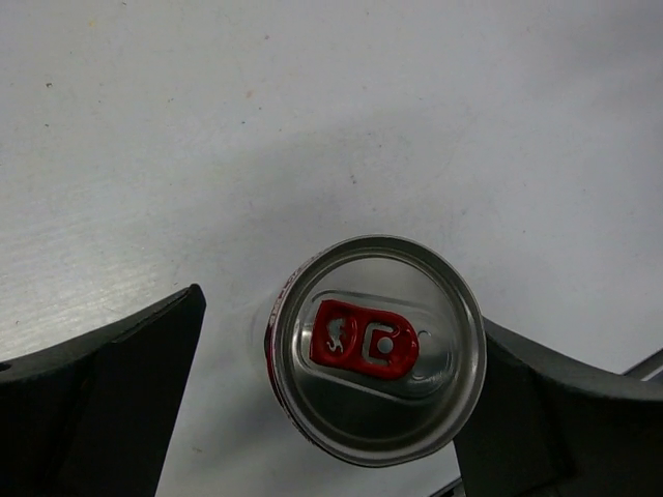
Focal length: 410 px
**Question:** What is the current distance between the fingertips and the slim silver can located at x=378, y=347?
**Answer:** 5.9 cm.

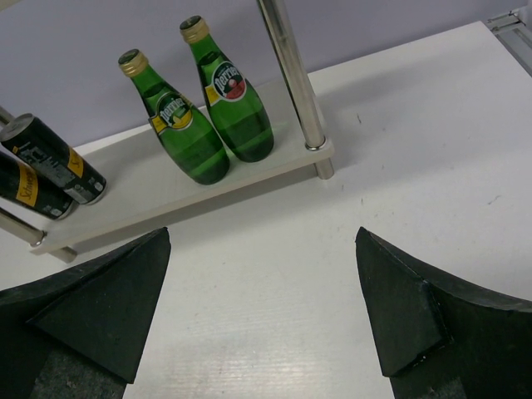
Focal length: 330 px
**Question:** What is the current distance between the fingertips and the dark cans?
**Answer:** 43.1 cm.

